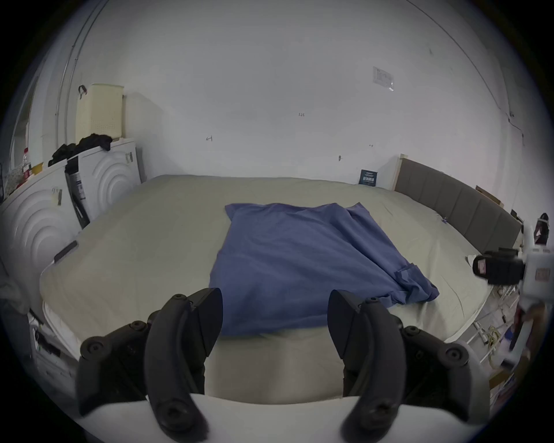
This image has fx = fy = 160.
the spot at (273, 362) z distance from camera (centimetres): 20
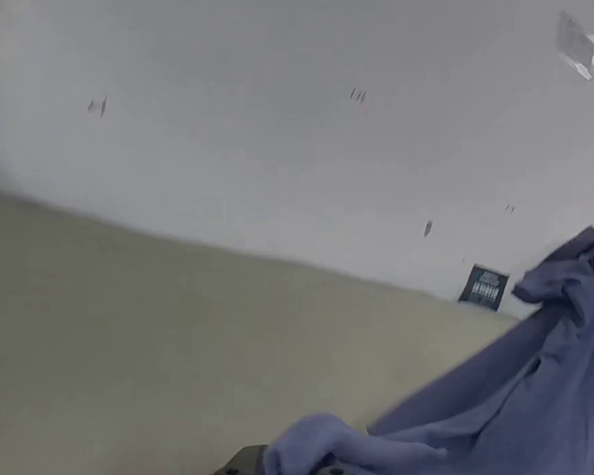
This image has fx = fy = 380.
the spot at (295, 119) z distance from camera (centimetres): 97
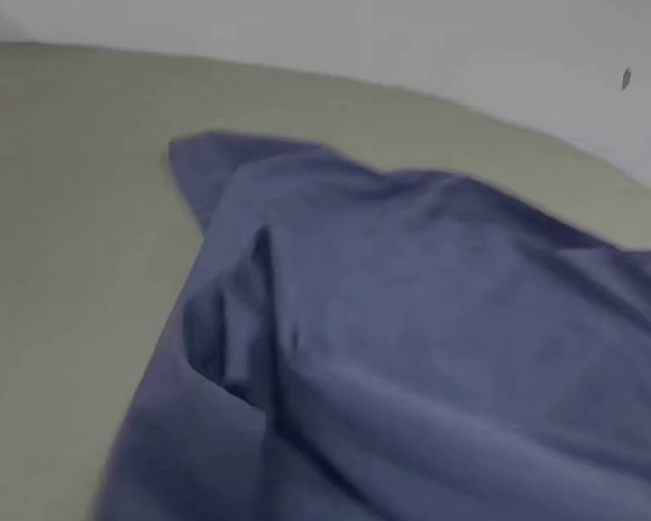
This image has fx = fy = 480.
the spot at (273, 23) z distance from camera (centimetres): 83
